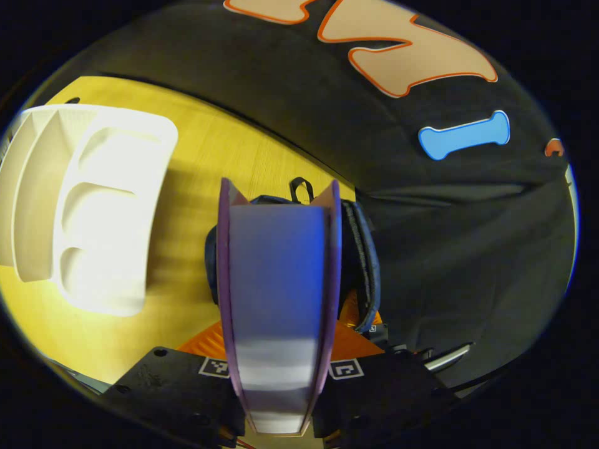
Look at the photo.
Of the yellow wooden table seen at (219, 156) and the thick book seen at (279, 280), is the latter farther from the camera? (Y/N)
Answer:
N.
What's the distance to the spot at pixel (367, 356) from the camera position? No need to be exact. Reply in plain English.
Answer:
Depth: 0.07 metres.
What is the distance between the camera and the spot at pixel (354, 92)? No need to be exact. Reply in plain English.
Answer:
About 0.26 metres.
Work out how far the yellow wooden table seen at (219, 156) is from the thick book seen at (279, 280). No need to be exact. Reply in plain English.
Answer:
I'd say 0.41 metres.
